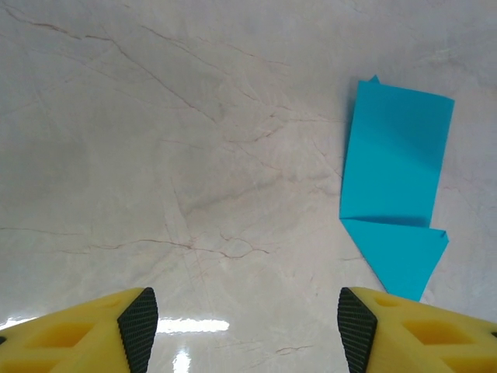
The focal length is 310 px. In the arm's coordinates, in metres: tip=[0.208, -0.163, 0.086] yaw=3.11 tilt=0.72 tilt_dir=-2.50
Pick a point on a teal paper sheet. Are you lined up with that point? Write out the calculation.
Teal paper sheet: pixel (399, 131)
Where the gripper would land if it went straight down: (165, 254)
Gap right in the picture ≈ 0.172 m
Gap up in the picture ≈ 0.071 m
Picture right, in the arm's axes = (cos(yaw), sin(yaw)) = (cos(3.11), sin(3.11)) = (-1.000, 0.032)
Picture up, in the arm's axes = (-sin(yaw), cos(yaw)) = (-0.032, -1.000)
Move = gap right × picture right + gap up × picture up = 0.172 × (-1.000, 0.032) + 0.071 × (-0.032, -1.000) = (-0.174, -0.065) m
New position = tip + move = (0.208, -0.163) + (-0.174, -0.065) = (0.034, -0.228) m
Length of the move = √((-0.174)² + (-0.065)²) = 0.186 m
Lined up (within 0.02 m)? 0.186 ≥ 0.02, so no
